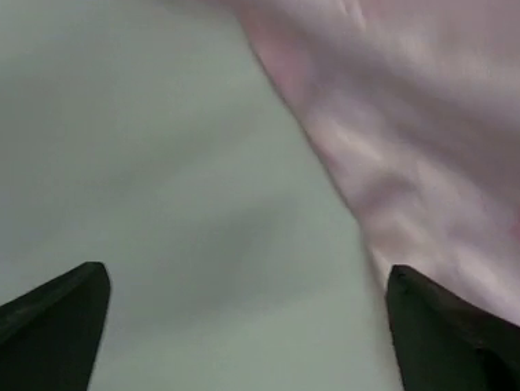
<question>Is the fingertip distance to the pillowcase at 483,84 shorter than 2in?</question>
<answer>No</answer>
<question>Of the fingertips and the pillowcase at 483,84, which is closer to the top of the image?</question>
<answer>The pillowcase at 483,84</answer>
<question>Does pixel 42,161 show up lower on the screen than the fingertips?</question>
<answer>No</answer>
